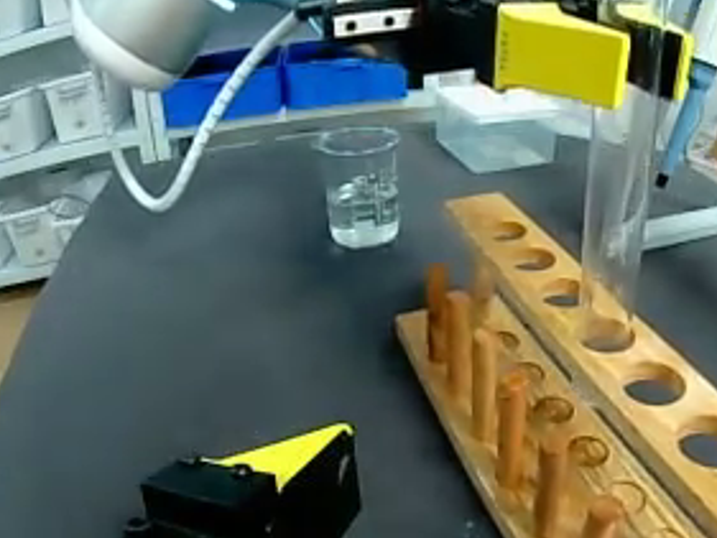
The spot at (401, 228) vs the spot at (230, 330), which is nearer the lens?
the spot at (230, 330)
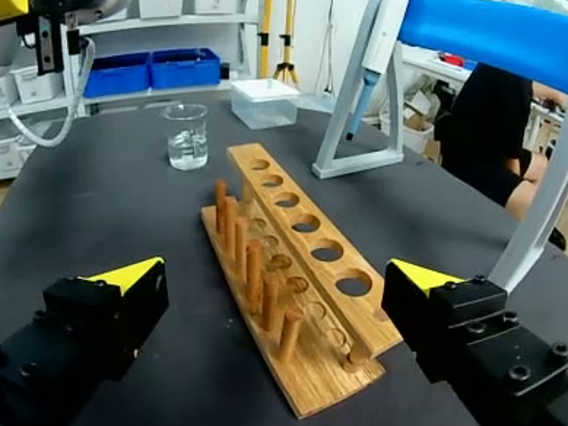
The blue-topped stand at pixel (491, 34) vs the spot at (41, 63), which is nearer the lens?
the spot at (41, 63)
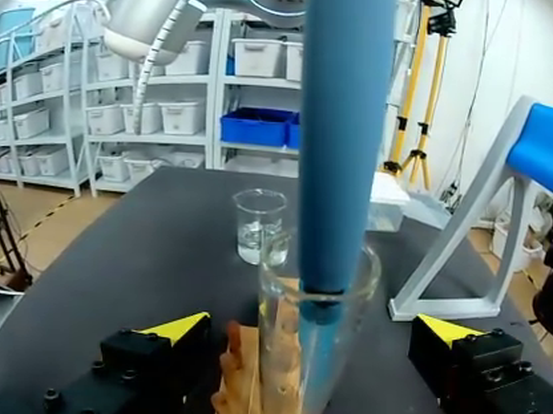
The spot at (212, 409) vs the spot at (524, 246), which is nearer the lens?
the spot at (212, 409)
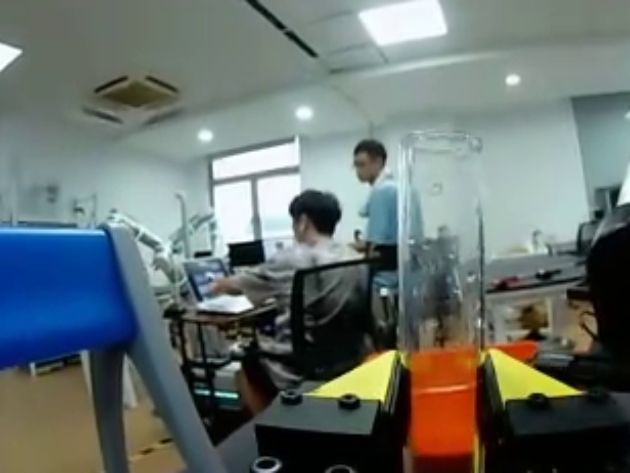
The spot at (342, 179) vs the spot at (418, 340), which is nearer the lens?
the spot at (418, 340)
